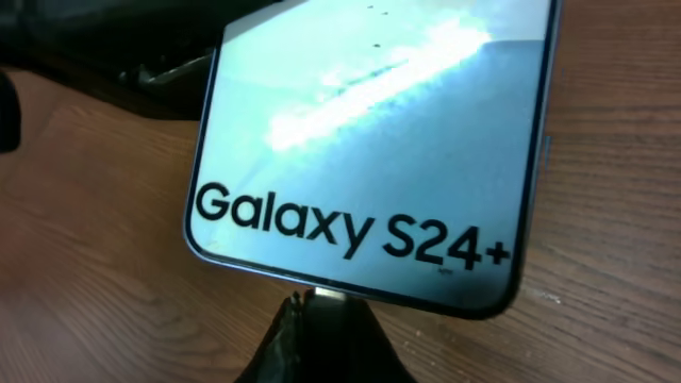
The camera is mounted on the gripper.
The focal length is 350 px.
Operator: depth from camera for pixel (142, 98)
I need it in cm. A rough figure will do. Number only.
Robot: 11
Operator: Estimate depth: pixel (446, 298). I need it in cm. A rough figure will do. Number only.
Robot: 7
Operator: So how far away from us is pixel (530, 111) in this picture? I need it in cm. A rough figure will do. Number only.
Robot: 7
